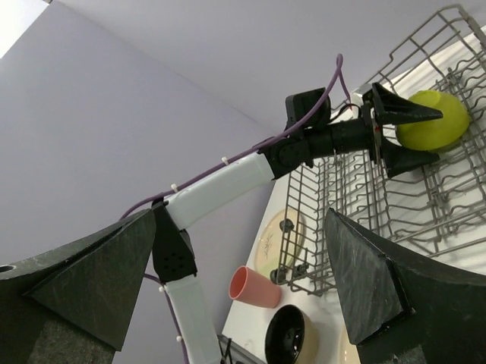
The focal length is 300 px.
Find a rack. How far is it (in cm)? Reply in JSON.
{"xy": [429, 210], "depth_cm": 45.9}
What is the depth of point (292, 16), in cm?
66.8
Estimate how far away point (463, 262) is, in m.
0.381
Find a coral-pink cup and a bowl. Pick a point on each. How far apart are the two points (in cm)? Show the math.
Coral-pink cup: pixel (252, 288), depth ~ 65.7 cm
Bowl: pixel (292, 335), depth ~ 56.1 cm
Offset in the image plane ~ 9.3 cm
Depth offset = 65.7 - 56.1 = 9.6 cm
Total distance = sqrt(offset in the image plane**2 + depth offset**2) = sqrt(9.3**2 + 9.6**2) = 13.4 cm
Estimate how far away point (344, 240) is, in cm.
11.8
